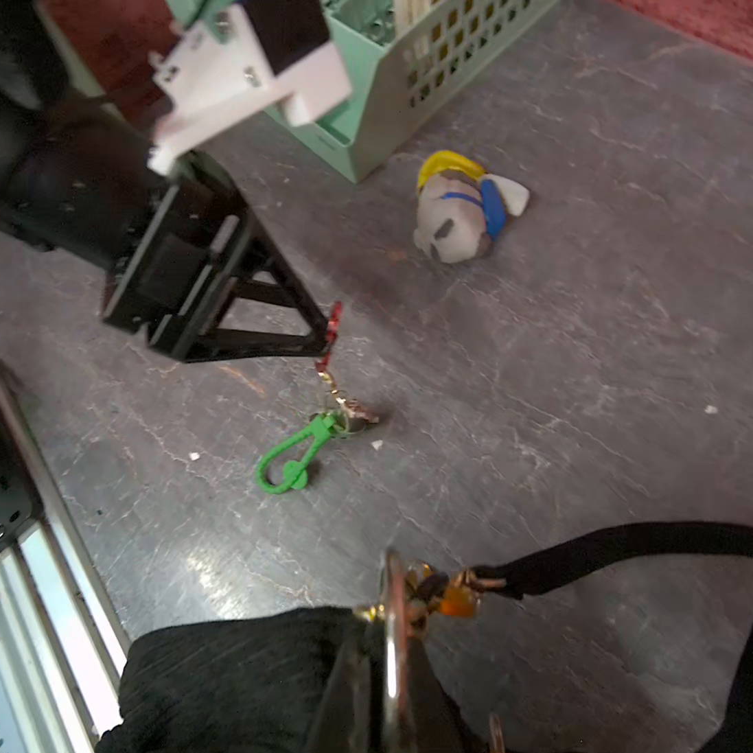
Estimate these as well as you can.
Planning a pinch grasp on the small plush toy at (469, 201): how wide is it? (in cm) 7.4 cm
